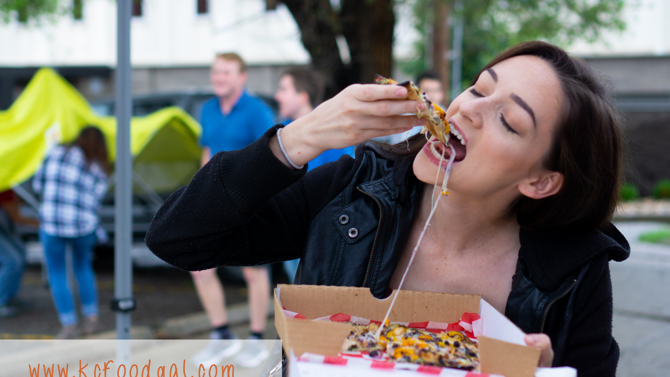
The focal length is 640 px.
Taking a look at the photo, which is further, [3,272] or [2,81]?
[2,81]

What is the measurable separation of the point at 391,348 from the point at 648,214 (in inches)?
465

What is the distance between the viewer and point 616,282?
6834 mm

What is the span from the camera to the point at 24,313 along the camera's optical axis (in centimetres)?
570

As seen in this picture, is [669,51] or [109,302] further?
[669,51]

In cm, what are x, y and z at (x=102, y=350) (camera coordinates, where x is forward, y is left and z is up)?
(457, 164, -115)

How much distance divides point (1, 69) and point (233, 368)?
22.0 metres

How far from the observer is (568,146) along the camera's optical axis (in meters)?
1.59

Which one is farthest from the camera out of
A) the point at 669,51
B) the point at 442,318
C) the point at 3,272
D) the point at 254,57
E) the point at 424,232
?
the point at 254,57

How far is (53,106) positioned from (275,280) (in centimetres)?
279

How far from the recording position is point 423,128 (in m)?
1.54

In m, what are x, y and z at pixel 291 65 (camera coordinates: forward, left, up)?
(8.90, 0.59, 1.71)

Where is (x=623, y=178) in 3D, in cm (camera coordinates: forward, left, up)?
(178, -82, 3)

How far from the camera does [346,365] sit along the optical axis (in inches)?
46.5

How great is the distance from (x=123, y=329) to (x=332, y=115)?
74.8 inches

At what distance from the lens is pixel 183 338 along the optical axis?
5.07 metres

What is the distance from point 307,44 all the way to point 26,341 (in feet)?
11.6

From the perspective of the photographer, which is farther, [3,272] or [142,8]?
[142,8]

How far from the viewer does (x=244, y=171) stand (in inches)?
56.9

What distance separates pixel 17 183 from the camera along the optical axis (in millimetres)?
5531

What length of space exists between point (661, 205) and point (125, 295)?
1227 centimetres

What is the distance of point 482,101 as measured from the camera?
5.02 feet

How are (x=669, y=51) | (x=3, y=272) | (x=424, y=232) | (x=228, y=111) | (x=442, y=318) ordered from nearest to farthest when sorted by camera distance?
(x=442, y=318) < (x=424, y=232) < (x=228, y=111) < (x=3, y=272) < (x=669, y=51)
